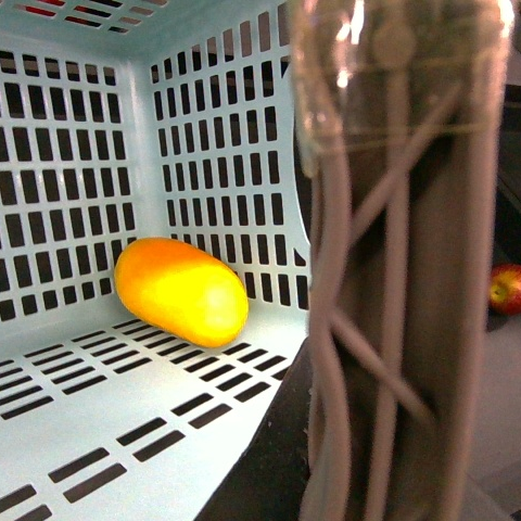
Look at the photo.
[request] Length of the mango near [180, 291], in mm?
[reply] close to 104 mm
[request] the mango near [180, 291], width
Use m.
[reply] I'd say 0.065 m.
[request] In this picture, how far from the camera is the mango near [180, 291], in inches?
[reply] 11.5 in.
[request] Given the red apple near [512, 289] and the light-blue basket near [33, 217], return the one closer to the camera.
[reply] It looks like the light-blue basket is nearer.
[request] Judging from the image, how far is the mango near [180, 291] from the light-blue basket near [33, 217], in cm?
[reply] roughly 11.4 cm
